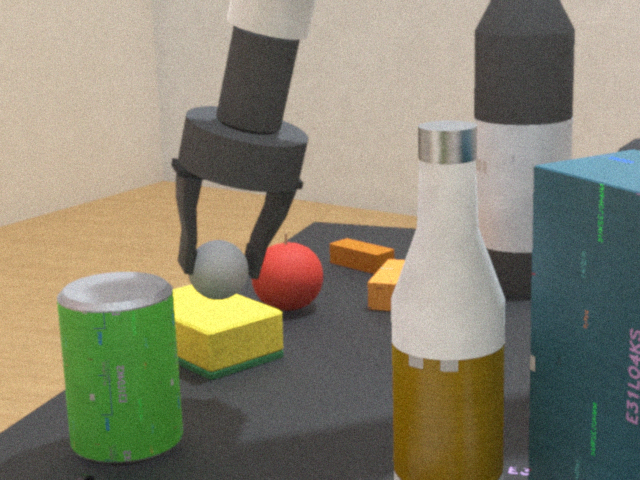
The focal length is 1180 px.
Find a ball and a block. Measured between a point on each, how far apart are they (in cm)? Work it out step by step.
Ball: pixel (219, 270), depth ≈ 81.4 cm
Block: pixel (360, 255), depth ≈ 114.8 cm
Offset across the image ≈ 10.9 cm
Depth offset = 114.8 - 81.4 = 33.4 cm
Distance = √(offset across the image² + depth offset²) = √(10.9² + 33.4²) = 35.1 cm
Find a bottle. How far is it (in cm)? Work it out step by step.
Position in the image: (448, 324)
Edges: (391, 300), (504, 300)
Size in the image = 504 - 391 = 113 px
Actual size ≈ 5.9 cm
Distance = focal length × actual size / size in the image = 1180 × 5.9 / 113 = 61.6 cm
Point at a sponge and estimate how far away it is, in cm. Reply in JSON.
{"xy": [225, 333], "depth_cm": 88.8}
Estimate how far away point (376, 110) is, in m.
4.958
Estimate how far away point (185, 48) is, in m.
5.507
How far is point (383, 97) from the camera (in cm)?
492.2
